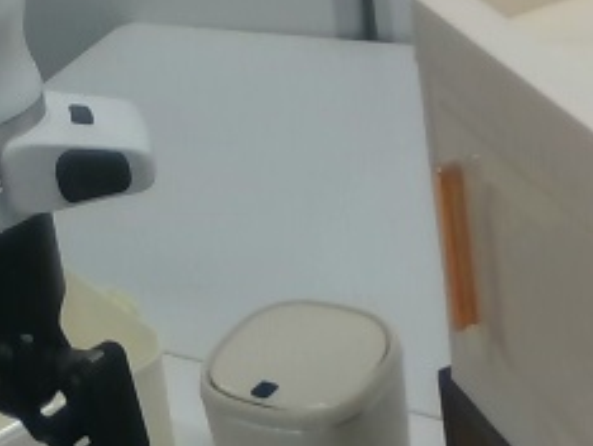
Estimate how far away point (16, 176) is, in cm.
64.9
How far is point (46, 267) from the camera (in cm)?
69.2
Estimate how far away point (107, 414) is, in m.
0.691
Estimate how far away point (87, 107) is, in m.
0.684
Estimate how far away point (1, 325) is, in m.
0.685
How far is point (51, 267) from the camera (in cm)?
69.5
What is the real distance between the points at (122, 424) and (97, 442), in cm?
2.0
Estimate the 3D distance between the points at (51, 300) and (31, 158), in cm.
7.8
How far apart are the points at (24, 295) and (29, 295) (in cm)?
0.3
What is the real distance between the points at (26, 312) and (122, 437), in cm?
7.7
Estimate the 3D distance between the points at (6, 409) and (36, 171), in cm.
13.4
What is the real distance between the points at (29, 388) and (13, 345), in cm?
2.3
